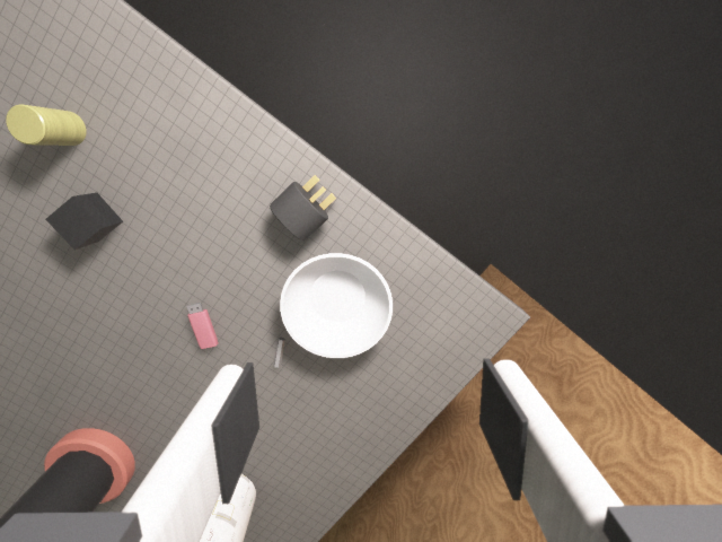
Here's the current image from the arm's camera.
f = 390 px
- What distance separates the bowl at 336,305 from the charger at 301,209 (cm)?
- 11.0 cm or so.
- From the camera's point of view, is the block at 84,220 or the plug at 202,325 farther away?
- The plug is deeper.
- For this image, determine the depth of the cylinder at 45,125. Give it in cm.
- It's about 30.6 cm away.
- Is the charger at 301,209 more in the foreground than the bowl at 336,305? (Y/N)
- Y.
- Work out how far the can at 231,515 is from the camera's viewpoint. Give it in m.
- Maybe 0.410 m.
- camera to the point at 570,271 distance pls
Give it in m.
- Depth: 1.125 m.
